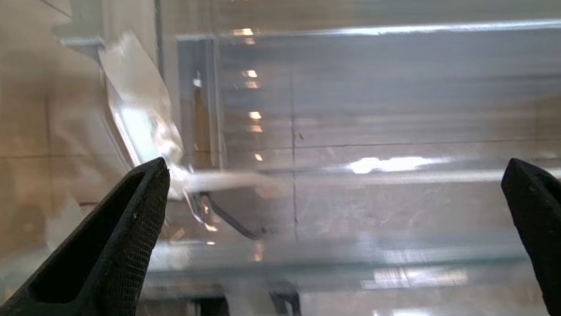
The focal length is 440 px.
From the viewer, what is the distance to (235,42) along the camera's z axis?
0.33m

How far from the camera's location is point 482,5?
1.013ft

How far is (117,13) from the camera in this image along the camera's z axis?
32.4cm

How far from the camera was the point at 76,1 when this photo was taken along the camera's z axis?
0.32 meters

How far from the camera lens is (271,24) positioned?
0.32 m

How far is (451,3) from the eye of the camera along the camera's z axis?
0.31 m

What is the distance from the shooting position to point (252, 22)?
1.051 ft

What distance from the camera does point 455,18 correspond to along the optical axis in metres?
0.31
